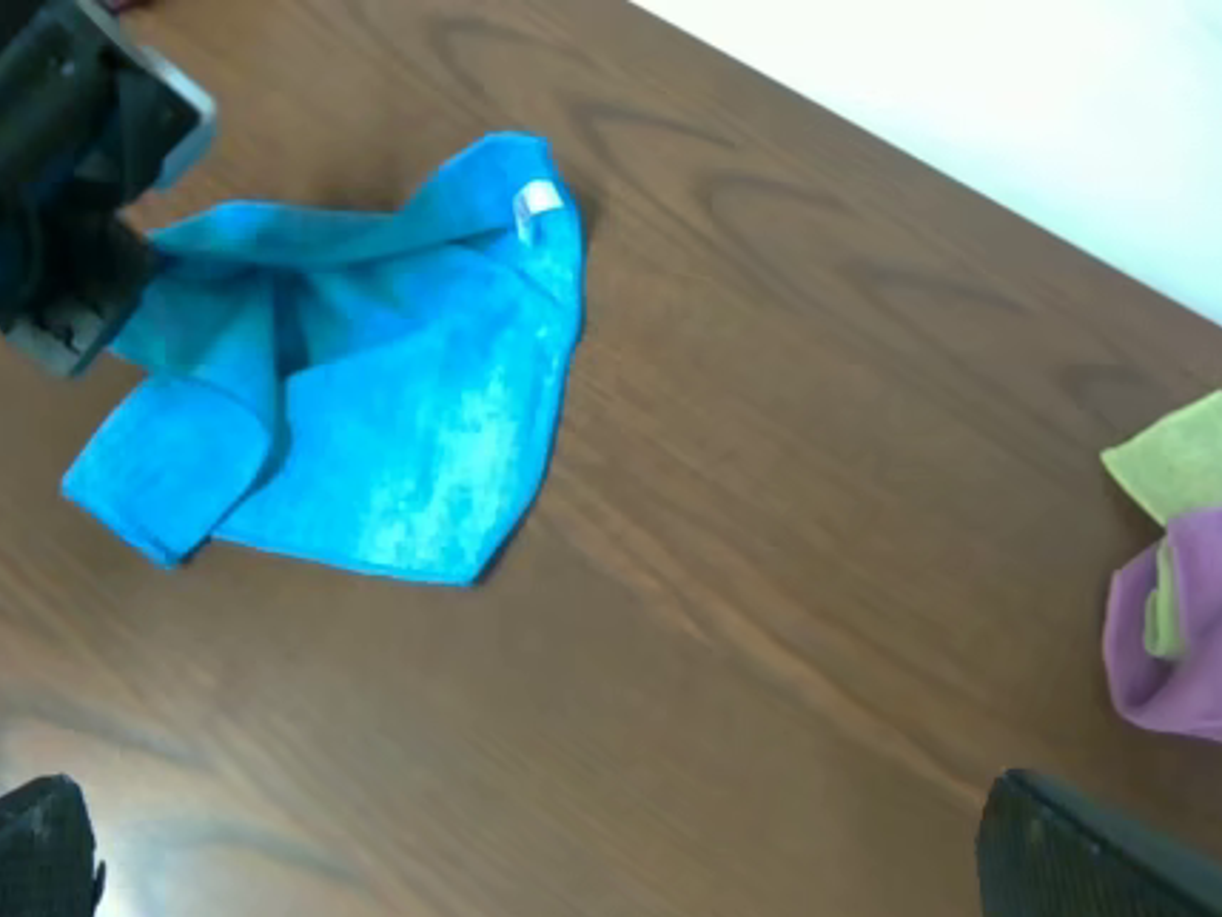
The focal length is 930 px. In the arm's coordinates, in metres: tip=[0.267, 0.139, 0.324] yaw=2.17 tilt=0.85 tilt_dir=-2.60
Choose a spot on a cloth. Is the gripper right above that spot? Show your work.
Cloth: at (331, 437)
Going straight down, the gripper lands at: (473, 906)
Gap right in the image ≈ -0.077 m
Gap up in the image ≈ 0.215 m
Image right, in the arm's axes = (cos(yaw), sin(yaw)) = (cos(2.17), sin(2.17)) = (-0.564, 0.826)
Image up, in the arm's axes = (-sin(yaw), cos(yaw)) = (-0.826, -0.564)
Move = gap right × image right + gap up × image up = -0.077 × (-0.564, 0.826) + 0.215 × (-0.826, -0.564) = (-0.134, -0.185) m
Target = tip + move = (0.267, 0.139) + (-0.134, -0.185) = (0.133, -0.046) m
Distance to move = √((-0.134)² + (-0.185)²) = 0.228 m
Lined up (within 0.02 m)? 0.228 ≥ 0.02, so no
